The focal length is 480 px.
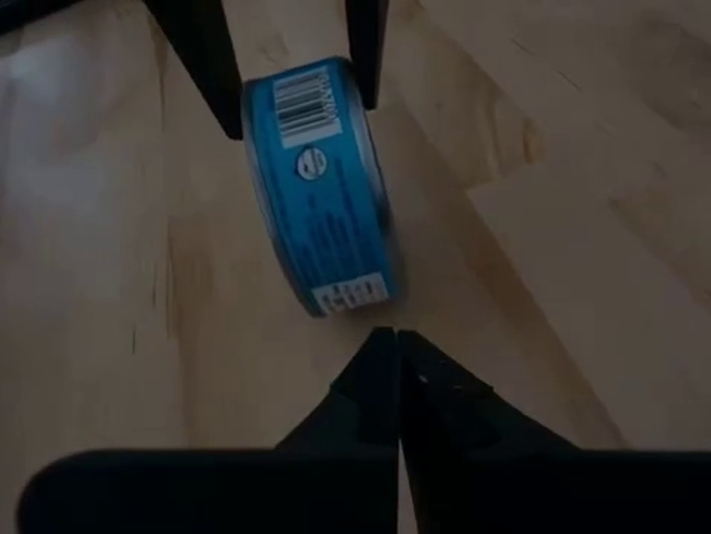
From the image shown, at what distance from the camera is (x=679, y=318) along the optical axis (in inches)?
6.18

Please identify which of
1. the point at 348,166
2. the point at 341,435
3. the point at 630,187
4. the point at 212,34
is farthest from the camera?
the point at 630,187

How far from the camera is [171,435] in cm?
18.0

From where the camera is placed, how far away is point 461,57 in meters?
0.268

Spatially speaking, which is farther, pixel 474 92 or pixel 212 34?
pixel 474 92

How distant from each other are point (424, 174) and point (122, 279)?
155 mm

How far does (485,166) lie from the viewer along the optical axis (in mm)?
217

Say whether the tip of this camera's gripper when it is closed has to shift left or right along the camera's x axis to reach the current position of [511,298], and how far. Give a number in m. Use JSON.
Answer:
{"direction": "right", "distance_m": 0.047}

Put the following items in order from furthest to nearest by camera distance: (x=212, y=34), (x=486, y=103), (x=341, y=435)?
(x=486, y=103)
(x=212, y=34)
(x=341, y=435)

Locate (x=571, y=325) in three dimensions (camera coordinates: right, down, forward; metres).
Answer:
(0.075, 0.020, 0.165)

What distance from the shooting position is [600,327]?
16.2 centimetres

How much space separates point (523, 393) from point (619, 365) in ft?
0.105

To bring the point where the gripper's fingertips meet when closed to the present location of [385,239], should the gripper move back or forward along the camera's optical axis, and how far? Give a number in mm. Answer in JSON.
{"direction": "forward", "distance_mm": 30}

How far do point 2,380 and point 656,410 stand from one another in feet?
0.862

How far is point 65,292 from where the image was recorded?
0.785ft

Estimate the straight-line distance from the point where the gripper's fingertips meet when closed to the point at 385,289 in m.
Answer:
0.041

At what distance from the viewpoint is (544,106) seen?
230mm

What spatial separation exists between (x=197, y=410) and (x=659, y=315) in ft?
0.555

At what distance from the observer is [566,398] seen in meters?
0.152

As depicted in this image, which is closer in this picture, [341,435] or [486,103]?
[341,435]

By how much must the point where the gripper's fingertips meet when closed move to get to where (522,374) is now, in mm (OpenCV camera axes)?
(45, 16, 51)

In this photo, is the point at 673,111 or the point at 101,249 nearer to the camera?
the point at 673,111

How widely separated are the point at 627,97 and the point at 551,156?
0.163ft

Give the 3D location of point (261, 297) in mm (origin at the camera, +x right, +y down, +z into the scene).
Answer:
(-40, 13, 206)

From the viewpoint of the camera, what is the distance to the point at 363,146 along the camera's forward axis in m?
0.131

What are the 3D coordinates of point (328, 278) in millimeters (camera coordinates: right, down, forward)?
(-8, 3, 142)

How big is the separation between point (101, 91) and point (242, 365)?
276mm
